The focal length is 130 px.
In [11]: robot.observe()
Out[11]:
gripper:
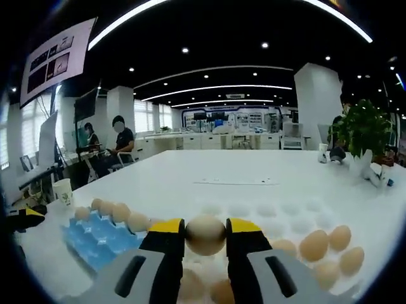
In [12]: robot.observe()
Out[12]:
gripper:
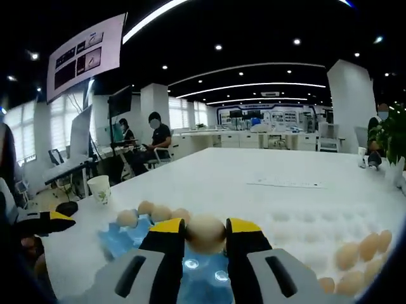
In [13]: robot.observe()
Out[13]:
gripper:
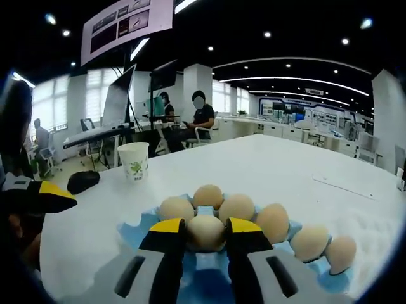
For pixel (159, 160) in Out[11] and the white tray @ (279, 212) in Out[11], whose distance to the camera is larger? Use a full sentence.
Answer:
Comparing how far pixel (159, 160) in Out[11] and the white tray @ (279, 212) in Out[11] are from the camera, the farther is pixel (159, 160) in Out[11].
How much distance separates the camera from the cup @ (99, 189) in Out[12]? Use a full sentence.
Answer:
The cup @ (99, 189) in Out[12] appears at a camera distance of 10.5 inches.
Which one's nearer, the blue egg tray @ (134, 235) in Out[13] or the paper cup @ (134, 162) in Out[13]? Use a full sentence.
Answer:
Of the blue egg tray @ (134, 235) in Out[13] and the paper cup @ (134, 162) in Out[13], the camera is closer to the blue egg tray.
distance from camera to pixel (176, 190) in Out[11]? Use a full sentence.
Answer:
From where the picture was taken, pixel (176, 190) in Out[11] is about 15.5 inches away.
